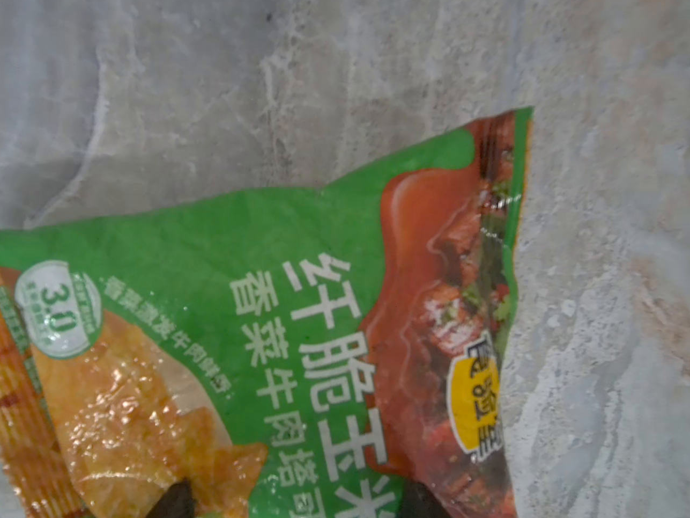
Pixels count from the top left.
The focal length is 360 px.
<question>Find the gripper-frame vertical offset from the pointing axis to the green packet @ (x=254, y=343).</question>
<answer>up: 0.042 m</answer>
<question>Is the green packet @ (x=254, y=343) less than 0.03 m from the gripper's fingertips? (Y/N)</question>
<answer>N</answer>
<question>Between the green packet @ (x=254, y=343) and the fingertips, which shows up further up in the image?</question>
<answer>the green packet @ (x=254, y=343)</answer>
